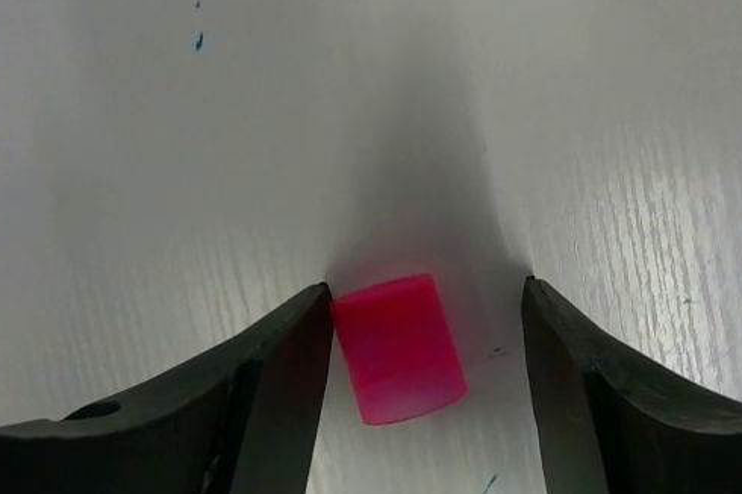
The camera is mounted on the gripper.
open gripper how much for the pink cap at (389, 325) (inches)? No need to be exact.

1in

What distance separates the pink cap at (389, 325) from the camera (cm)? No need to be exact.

14cm

